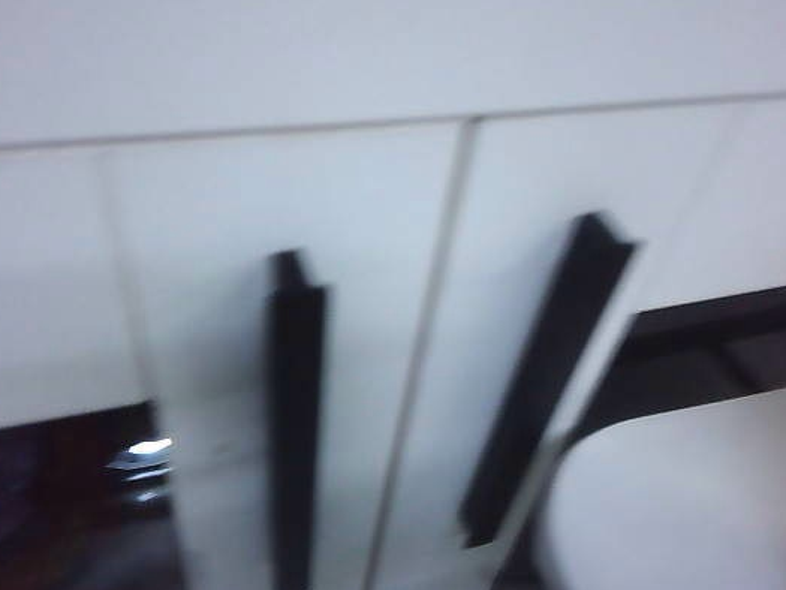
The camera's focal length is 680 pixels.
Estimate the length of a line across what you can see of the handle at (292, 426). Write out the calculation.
Actual span: about 1.1 cm
Edges: (269, 425), (317, 428)
Span in pixels = sqrt((317 - 269)^2 + (428 - 425)^2) = 48 px
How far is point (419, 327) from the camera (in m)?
0.167
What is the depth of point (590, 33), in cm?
12.4
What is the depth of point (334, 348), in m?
0.161
